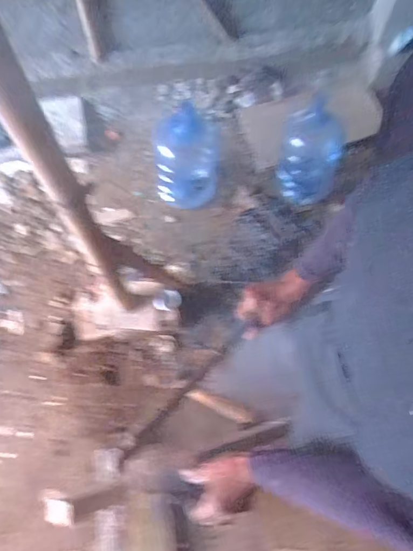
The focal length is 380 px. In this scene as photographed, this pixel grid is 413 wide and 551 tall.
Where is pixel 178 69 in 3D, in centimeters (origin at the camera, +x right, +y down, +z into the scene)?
(-15.3, -113.6, 209.1)

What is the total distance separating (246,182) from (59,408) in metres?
1.386

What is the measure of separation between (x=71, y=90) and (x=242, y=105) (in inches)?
36.65

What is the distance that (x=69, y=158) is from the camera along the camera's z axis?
1.984 meters

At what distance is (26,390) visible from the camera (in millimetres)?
1511

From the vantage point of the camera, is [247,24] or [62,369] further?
[247,24]

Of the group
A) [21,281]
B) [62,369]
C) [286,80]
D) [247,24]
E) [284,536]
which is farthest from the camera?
[286,80]

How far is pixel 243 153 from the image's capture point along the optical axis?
211.6cm

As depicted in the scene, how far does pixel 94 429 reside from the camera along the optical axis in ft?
4.758

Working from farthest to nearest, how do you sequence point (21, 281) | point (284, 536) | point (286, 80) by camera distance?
point (286, 80)
point (21, 281)
point (284, 536)

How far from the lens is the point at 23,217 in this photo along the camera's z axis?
1.907 metres

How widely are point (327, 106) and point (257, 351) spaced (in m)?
1.118

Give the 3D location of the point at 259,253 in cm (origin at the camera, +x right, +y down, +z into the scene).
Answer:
(24.1, -10.2, 173.7)

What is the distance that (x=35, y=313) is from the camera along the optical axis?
1.649m

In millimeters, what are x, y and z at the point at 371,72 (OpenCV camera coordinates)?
(952, -1169, 2187)

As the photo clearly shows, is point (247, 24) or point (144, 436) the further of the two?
point (247, 24)

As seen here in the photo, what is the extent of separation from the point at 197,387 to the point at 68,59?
71.04 inches

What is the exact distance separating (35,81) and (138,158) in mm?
641

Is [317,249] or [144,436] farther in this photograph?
[317,249]

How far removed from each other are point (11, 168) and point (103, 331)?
1063 millimetres

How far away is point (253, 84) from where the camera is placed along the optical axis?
2.088 metres

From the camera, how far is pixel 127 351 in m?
1.576

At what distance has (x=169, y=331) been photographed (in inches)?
62.30
